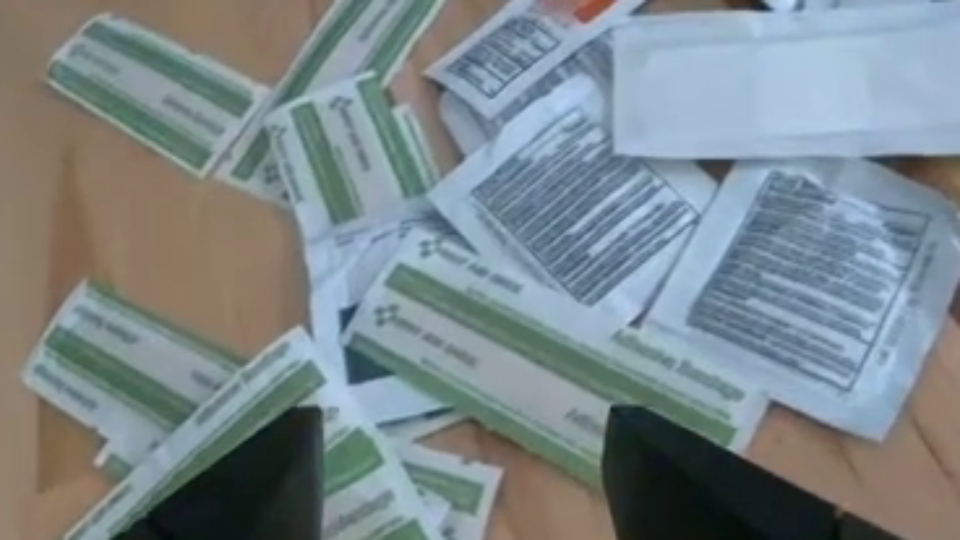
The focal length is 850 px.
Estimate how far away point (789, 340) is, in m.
0.173
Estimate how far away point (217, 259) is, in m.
0.233
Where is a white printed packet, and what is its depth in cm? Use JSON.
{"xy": [807, 293], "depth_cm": 17.6}
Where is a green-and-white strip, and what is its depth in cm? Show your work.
Location: (157, 87)
Edge pixels: (128, 131), (179, 46)
Size in pixels = √((179 - 128)² + (131 - 46)²) = 99 px
Physical size ≈ 3.3 cm
Depth = focal length · physical size / size in pixels = 850 · 3.3 / 99 = 28.3 cm
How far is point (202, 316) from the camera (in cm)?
22.7
